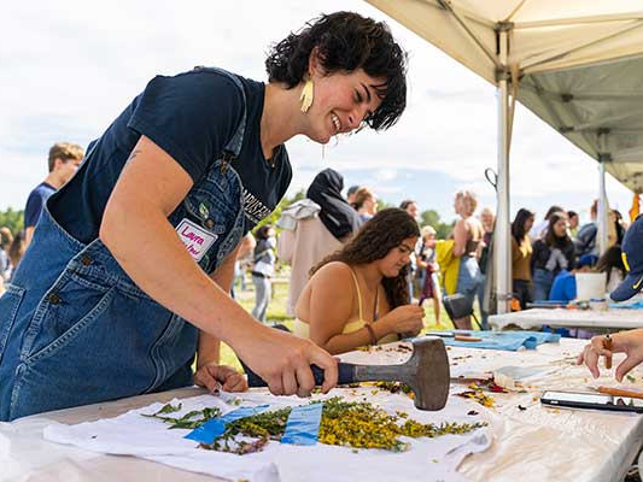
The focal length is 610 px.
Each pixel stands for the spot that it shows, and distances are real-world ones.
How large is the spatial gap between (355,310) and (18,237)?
643 centimetres

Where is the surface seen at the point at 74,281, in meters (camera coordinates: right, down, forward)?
(-0.43, 0.07, 1.06)

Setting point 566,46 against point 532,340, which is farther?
point 566,46

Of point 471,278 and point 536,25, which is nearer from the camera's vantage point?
point 536,25

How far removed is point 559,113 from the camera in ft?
19.6

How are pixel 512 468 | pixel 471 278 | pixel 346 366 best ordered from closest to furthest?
1. pixel 512 468
2. pixel 346 366
3. pixel 471 278

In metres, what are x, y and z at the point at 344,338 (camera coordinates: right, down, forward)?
(0.09, 0.39, 2.50)

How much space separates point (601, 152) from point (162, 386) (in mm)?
6832

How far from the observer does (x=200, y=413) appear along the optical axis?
1072 millimetres

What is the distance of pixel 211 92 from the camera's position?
1026 mm

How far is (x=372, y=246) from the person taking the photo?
2.77m

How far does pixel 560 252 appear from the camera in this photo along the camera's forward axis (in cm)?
615

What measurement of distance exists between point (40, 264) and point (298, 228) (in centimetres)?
328

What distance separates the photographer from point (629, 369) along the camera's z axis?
4.88 feet

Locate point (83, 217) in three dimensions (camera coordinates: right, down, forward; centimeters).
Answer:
(-43, -4, 109)

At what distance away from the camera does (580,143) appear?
268 inches

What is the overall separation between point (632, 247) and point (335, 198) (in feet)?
8.03

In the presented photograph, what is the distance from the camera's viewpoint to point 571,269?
20.6ft

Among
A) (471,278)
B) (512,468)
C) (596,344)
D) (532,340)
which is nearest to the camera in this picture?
(512,468)

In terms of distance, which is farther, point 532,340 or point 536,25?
point 536,25

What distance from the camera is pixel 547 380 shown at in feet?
5.11

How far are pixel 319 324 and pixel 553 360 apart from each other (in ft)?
3.15

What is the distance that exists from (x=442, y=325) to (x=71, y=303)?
728cm
